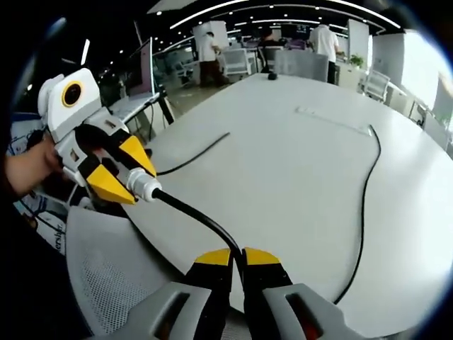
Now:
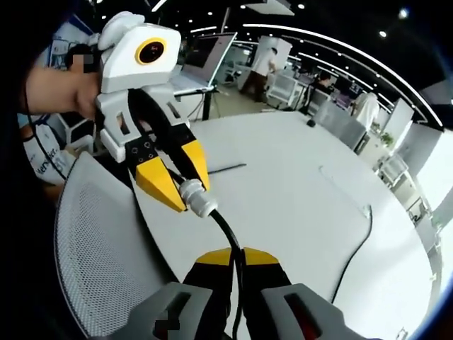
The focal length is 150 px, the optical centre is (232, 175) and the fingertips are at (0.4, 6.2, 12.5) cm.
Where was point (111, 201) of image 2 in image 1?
[110, 235]
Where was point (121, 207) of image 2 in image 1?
[121, 237]
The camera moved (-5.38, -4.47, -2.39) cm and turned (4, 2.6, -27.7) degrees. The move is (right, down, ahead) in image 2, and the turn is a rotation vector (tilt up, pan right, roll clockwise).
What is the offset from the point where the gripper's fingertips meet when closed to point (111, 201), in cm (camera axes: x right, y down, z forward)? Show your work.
Same point in image 1: (110, 235)
Lens distortion: too large to triangulate
Depth by eye ~ 21.6 cm
Right of the camera ~ -23.4 cm
Down from the camera ~ 4.9 cm
From the fingertips = (right, down, depth) - fingertips = (-23.4, 4.9, 21.6) - (0.4, 6.2, 12.5) = (-23.8, -1.3, 9.1) cm
Is that point where the fingertips would close? no
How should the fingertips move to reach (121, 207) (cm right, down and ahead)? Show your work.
Same point in image 1: (121, 237)
Lens distortion: too large to triangulate
Depth by eye ~ 24.0 cm
Right of the camera ~ -22.8 cm
Down from the camera ~ 6.6 cm
From the fingertips = (right, down, depth) - fingertips = (-22.8, 6.6, 24.0) - (0.4, 6.2, 12.5) = (-23.2, 0.4, 11.5) cm
Is that point where the fingertips would close? no
